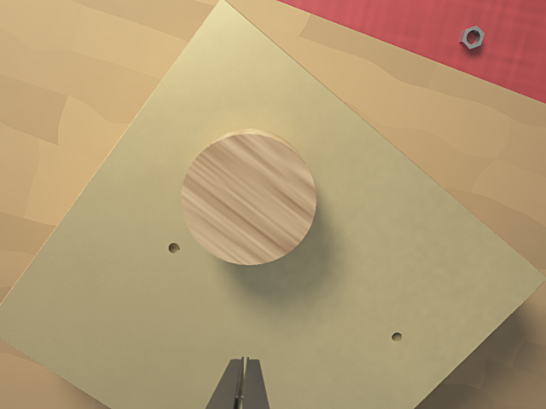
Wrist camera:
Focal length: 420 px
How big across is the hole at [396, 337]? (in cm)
0.5
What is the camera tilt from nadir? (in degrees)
14
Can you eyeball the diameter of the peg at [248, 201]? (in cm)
4.8
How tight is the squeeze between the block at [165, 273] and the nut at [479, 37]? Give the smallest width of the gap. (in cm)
6.4
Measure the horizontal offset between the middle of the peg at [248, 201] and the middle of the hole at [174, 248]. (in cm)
4.3
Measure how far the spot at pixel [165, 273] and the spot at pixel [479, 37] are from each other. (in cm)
18.9
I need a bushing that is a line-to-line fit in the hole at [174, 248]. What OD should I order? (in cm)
0.5
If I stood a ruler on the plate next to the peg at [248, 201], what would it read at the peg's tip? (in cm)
2.6
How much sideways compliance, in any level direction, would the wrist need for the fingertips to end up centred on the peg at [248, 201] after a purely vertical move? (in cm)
4.6
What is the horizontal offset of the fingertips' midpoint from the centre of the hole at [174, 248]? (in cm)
3.8
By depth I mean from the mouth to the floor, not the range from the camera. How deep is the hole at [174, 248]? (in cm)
0.6
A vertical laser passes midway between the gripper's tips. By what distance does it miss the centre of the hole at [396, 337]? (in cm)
7.0
